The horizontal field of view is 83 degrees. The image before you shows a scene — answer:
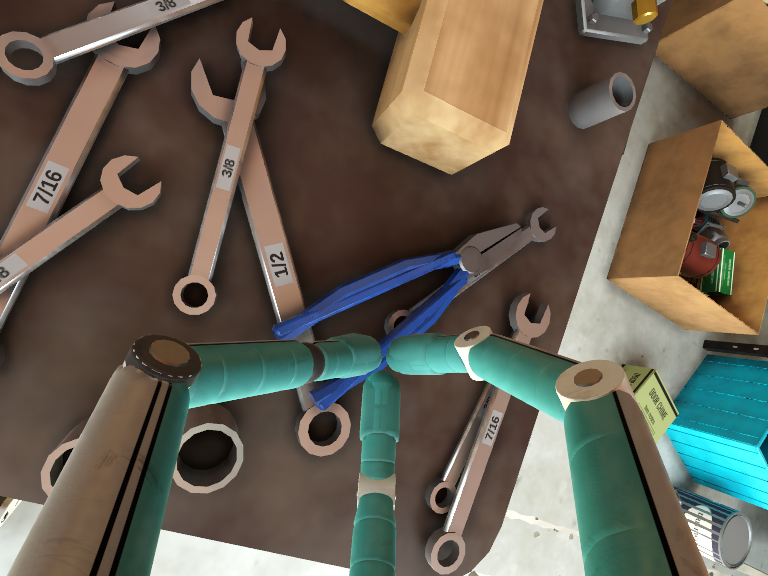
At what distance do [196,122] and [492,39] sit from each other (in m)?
0.156

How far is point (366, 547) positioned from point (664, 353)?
1.646m

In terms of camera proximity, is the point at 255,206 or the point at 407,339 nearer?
the point at 407,339

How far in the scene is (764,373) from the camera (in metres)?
1.367

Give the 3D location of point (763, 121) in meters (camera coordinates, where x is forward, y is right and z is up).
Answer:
(1.690, 1.484, 0.651)

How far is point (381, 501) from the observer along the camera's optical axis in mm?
145

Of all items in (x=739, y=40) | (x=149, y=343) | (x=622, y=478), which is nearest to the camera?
(x=622, y=478)

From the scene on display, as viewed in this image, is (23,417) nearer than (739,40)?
Yes

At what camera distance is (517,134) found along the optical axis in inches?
11.97

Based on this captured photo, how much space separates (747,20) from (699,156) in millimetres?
418

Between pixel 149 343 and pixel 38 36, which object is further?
pixel 38 36

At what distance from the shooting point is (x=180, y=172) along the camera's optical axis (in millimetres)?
217

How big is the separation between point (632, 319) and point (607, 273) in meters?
0.186

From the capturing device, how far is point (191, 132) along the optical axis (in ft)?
0.719

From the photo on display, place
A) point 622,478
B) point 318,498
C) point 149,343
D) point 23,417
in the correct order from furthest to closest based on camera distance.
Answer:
1. point 318,498
2. point 23,417
3. point 149,343
4. point 622,478

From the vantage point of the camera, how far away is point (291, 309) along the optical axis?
0.760 feet

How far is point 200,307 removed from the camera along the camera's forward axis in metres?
0.213

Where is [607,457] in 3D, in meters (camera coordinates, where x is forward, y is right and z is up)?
(0.070, 0.036, -0.027)

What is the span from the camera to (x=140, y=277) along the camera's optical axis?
0.209 metres

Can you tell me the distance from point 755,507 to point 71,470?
2.338 m

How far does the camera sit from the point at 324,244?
0.246 m

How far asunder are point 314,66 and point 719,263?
1.610 metres

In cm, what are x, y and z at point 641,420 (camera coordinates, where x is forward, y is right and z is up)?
(7.7, 4.6, -2.4)
